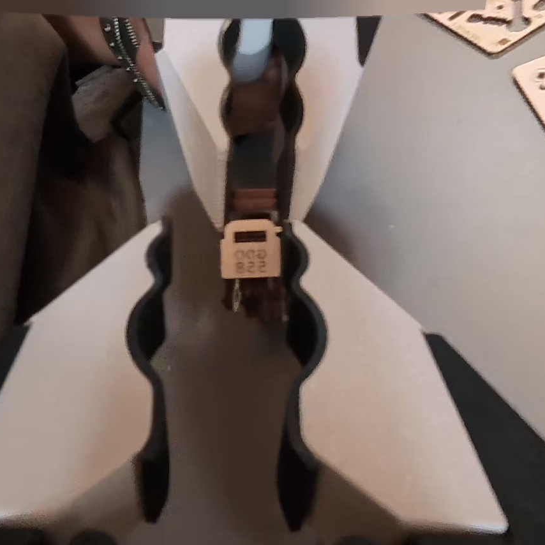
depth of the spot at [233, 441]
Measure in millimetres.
About 204 mm from the camera.
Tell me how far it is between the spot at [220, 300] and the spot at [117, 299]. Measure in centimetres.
Best guess: 14.5 cm.
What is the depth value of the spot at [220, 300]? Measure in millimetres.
Maybe 243 mm.
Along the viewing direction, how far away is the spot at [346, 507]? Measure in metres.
Depth: 0.069 m.
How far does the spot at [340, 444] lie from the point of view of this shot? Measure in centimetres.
I'd say 7.3 cm.
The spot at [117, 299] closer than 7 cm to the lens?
no
